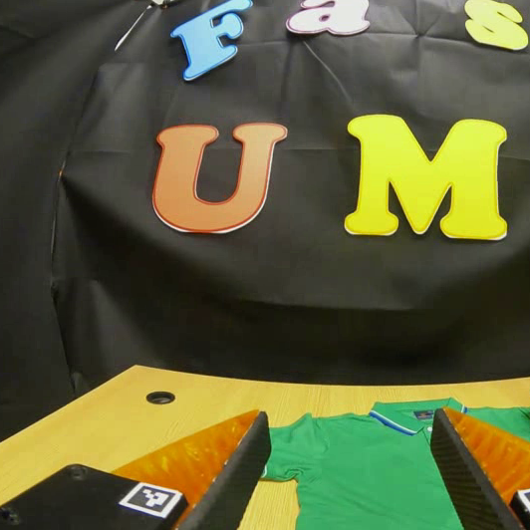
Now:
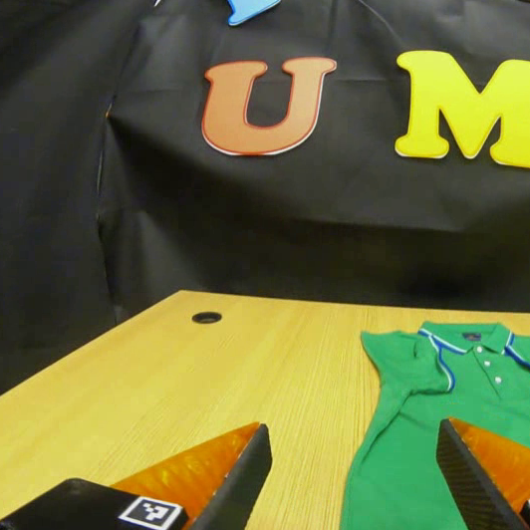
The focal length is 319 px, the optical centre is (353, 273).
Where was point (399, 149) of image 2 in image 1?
[349, 227]
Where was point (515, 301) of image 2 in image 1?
[470, 370]
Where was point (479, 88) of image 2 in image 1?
[430, 155]
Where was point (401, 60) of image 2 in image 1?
[352, 127]
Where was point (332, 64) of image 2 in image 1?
[283, 131]
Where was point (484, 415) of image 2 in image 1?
[434, 500]
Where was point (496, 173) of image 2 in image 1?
[446, 247]
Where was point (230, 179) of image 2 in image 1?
[180, 257]
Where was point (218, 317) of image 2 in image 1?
[171, 397]
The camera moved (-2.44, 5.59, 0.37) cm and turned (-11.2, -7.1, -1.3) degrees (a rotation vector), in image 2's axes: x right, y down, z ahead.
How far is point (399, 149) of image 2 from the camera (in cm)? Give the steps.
Match in image 1: (349, 227)
Lens distortion: too large to triangulate
Depth ≈ 58.0 cm
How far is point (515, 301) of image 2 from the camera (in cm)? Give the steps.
Match in image 1: (470, 370)
Lens distortion: too large to triangulate
Depth ≈ 66.3 cm
